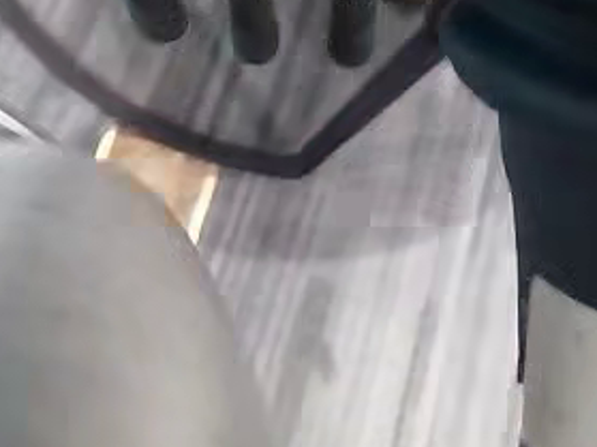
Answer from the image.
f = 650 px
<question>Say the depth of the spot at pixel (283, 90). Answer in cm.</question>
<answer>I'd say 59.4 centimetres.</answer>
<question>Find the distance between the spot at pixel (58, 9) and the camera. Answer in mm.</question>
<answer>Its depth is about 555 millimetres.</answer>
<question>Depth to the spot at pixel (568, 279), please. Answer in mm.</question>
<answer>Its depth is about 72 millimetres.</answer>
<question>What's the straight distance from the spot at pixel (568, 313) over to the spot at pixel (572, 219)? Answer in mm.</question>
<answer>About 14 millimetres.</answer>
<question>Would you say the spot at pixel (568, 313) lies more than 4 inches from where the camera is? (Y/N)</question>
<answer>N</answer>
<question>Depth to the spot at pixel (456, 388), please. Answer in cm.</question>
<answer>I'd say 58.7 centimetres.</answer>
